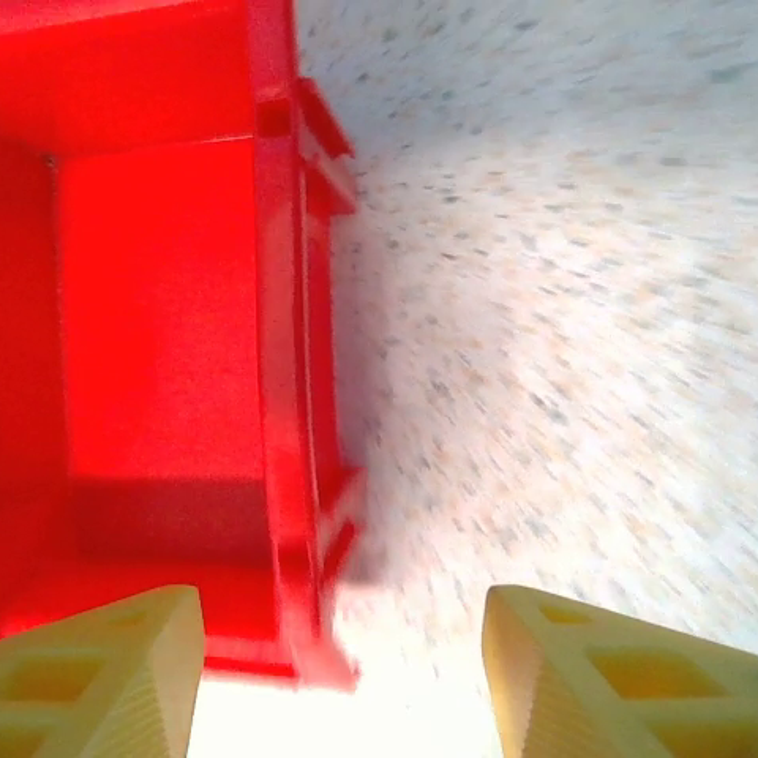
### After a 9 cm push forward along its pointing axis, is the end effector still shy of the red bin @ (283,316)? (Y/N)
N

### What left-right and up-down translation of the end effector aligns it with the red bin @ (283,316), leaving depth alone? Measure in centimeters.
left: 1.1 / up: 3.0

